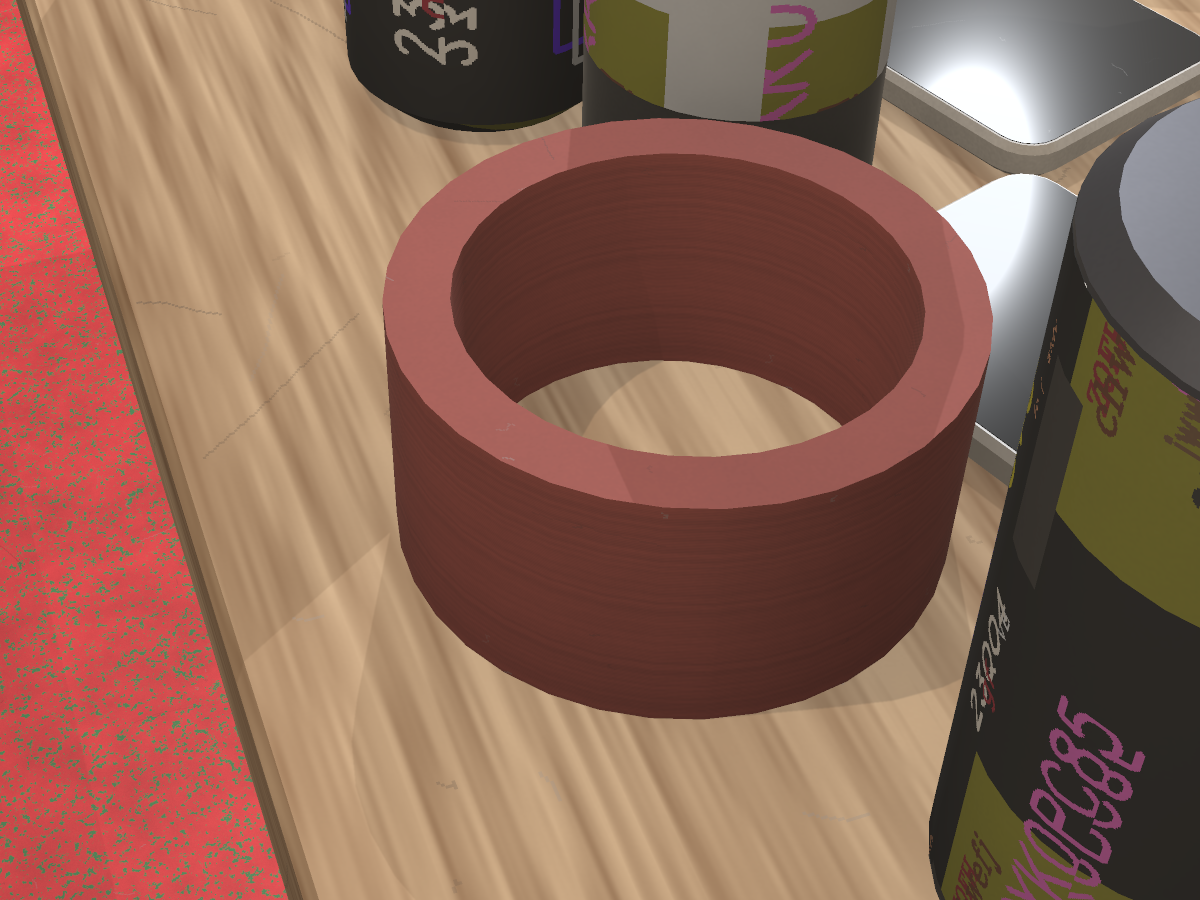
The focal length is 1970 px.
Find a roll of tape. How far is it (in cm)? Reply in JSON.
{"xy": [660, 535], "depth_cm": 28.4}
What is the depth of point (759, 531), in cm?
28.5
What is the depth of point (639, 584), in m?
0.292
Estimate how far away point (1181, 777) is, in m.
0.228
